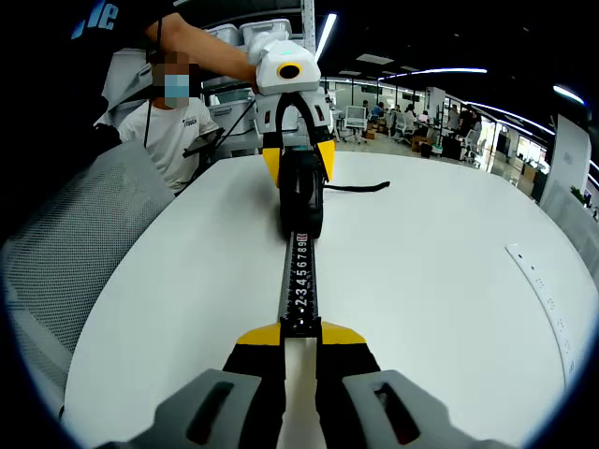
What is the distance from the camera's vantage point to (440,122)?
3.395 m

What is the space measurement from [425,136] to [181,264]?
5.237 metres

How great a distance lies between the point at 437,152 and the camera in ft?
11.187

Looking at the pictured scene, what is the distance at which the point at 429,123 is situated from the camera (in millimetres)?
3624

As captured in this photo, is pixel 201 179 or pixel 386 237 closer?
pixel 386 237

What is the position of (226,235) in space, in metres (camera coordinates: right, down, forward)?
(-0.094, 0.006, 0.232)

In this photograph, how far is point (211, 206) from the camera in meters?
0.296

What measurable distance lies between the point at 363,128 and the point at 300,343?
4.356 metres

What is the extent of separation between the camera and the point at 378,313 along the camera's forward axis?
0.463 ft

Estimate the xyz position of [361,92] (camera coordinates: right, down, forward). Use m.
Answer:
(1.767, -4.136, 4.660)

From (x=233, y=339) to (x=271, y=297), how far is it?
4.9 cm

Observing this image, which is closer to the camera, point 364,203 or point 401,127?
point 364,203

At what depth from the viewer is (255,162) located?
1.584 feet

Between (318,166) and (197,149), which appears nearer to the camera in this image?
(318,166)

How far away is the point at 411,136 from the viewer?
12.872 ft

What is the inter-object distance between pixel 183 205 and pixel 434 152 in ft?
15.544

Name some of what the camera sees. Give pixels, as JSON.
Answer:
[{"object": "grey mesh chair", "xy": [74, 253]}]

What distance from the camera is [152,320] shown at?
0.129 m
